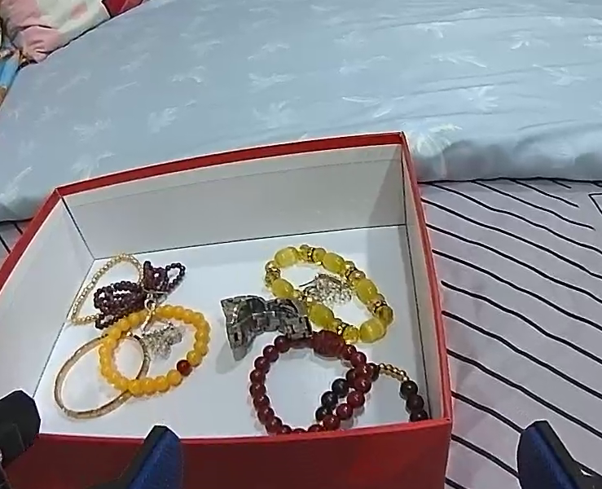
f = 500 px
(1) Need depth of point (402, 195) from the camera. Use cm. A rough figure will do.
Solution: 30 centimeters
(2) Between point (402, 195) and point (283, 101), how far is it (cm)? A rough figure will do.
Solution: 16 centimeters
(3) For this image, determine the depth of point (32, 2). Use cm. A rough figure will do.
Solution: 73 centimeters
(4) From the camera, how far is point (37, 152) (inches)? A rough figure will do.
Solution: 17 inches
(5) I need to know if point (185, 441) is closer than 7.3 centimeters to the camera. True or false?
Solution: false
